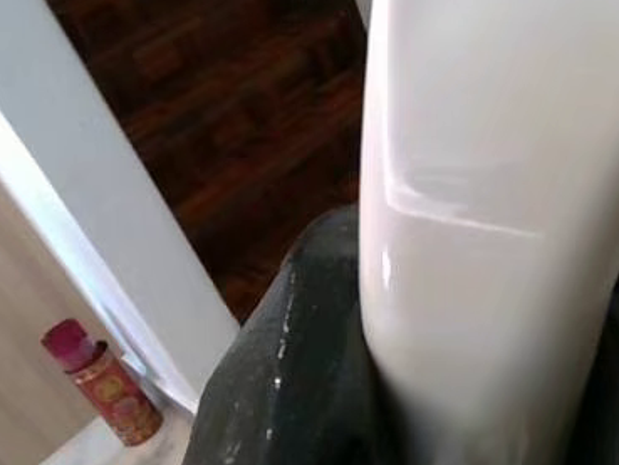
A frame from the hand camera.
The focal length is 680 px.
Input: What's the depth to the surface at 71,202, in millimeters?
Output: approximately 1101 mm
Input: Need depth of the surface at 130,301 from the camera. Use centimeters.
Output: approximately 119.2 cm
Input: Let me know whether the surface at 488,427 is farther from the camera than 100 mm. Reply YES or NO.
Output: NO
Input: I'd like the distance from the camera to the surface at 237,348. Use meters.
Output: approximately 0.067 m
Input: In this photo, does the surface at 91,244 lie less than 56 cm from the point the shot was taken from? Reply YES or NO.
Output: NO
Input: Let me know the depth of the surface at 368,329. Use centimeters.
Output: approximately 6.3 cm
